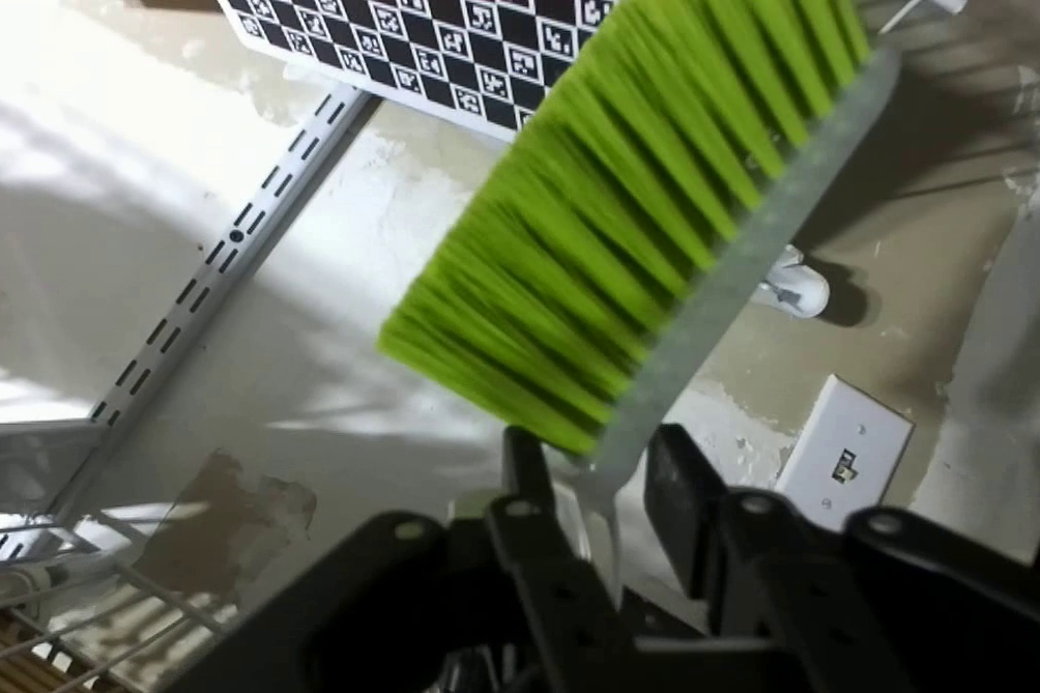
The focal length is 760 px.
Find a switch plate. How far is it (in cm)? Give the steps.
Position in the image: (839, 469)
Edge pixels: (800, 437), (889, 480)
Size in pixels = √((889 − 800)² + (480 − 437)²) = 99 px
Physical size ≈ 6.9 cm
Depth = focal length × physical size ÷ size in pixels = 760 × 6.9 ÷ 99 = 53.0 cm
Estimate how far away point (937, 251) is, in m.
0.570
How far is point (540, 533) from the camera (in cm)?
11.7
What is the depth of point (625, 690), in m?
0.077
